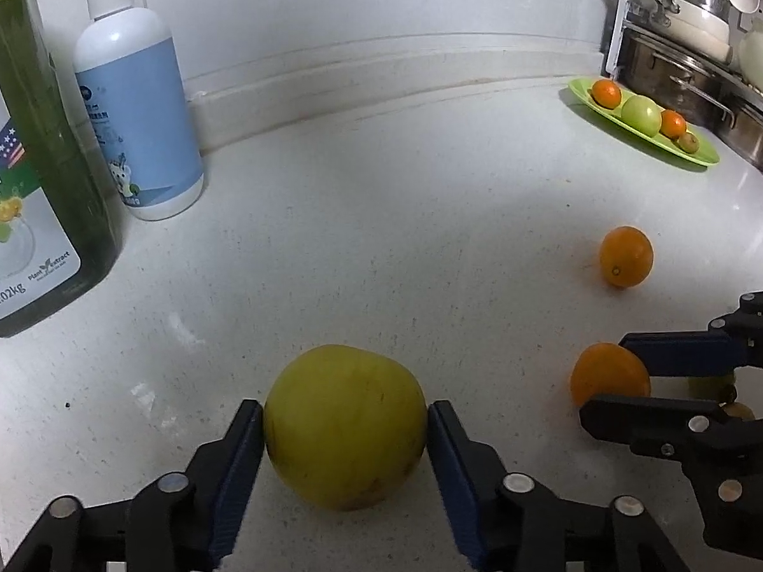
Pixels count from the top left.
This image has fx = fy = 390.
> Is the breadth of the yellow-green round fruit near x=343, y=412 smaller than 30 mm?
no
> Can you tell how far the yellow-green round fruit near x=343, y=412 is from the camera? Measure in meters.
0.095 m or so.
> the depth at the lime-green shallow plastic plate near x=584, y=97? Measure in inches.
That's 14.1 in.
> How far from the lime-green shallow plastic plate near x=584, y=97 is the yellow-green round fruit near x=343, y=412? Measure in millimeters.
Approximately 483 mm.
